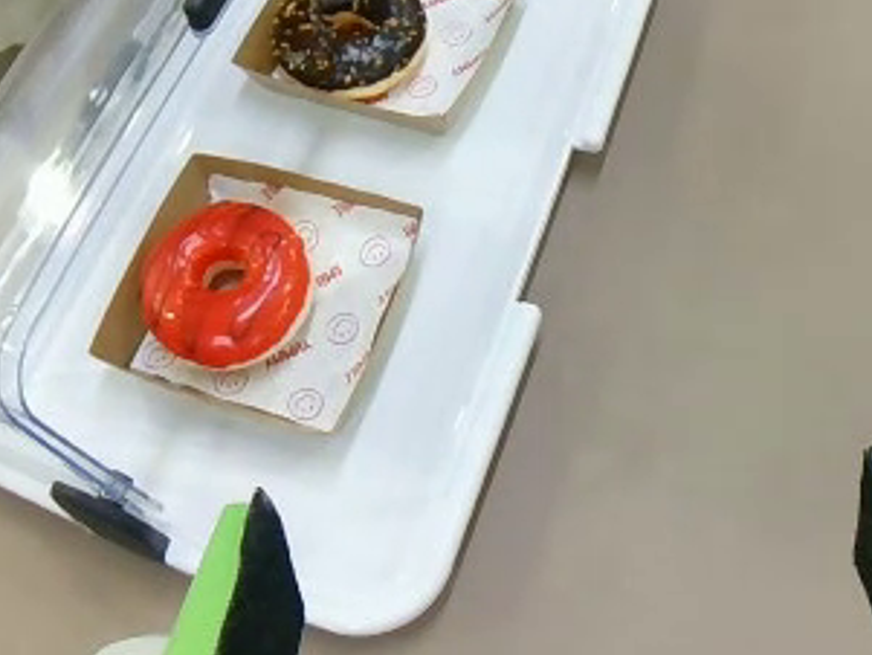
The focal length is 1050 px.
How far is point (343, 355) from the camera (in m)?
0.52
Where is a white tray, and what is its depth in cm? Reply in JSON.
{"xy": [375, 494], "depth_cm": 48.6}
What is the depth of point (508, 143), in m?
0.59
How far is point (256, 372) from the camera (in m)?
0.52
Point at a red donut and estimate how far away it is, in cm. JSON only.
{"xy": [227, 282], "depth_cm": 53.3}
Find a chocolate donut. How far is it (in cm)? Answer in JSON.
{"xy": [349, 30], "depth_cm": 61.4}
